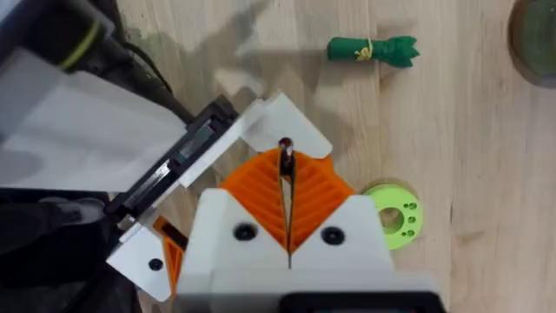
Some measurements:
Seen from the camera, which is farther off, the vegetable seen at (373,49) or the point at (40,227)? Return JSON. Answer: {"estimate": "point at (40,227)"}
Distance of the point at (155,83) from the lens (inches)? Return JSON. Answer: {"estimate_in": 8.2}
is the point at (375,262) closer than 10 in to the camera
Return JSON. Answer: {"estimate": true}
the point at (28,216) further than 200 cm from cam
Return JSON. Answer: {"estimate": false}
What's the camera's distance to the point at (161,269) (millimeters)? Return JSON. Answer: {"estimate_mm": 231}
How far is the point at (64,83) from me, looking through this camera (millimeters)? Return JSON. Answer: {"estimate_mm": 114}
